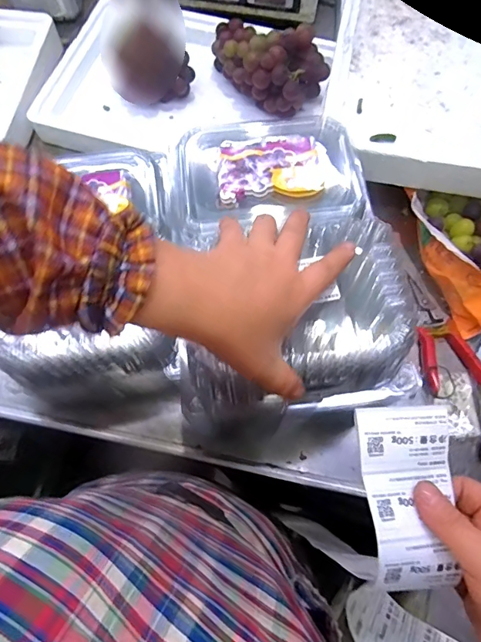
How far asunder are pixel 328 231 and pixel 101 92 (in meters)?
0.51

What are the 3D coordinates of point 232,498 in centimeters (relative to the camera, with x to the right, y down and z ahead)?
(-0.8, 16.9, 41.3)

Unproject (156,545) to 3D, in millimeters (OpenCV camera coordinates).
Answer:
(-47, 126, 241)

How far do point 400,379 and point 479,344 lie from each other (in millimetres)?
241

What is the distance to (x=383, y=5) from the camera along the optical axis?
2.268ft

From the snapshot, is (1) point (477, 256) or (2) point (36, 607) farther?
(1) point (477, 256)

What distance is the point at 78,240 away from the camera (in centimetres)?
21.3

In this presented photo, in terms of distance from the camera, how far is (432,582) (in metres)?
0.29

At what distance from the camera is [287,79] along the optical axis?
2.062ft

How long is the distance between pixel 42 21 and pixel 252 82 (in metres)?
0.37

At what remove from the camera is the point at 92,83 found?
70.4cm

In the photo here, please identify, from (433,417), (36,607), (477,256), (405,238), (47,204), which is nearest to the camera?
(36,607)

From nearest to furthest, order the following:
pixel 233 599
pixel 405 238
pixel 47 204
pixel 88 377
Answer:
1. pixel 47 204
2. pixel 233 599
3. pixel 88 377
4. pixel 405 238

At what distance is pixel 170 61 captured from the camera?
670 mm

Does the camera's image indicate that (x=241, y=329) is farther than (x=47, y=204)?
Yes

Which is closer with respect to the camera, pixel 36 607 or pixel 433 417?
pixel 36 607

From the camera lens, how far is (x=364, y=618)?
398mm

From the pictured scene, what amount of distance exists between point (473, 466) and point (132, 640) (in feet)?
1.50

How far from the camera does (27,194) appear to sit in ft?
0.62

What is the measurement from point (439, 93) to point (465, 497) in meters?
0.57

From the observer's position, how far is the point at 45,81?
2.249 feet

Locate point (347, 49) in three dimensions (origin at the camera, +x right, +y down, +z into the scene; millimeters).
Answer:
(152, -386, 615)

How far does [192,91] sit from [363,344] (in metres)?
0.57
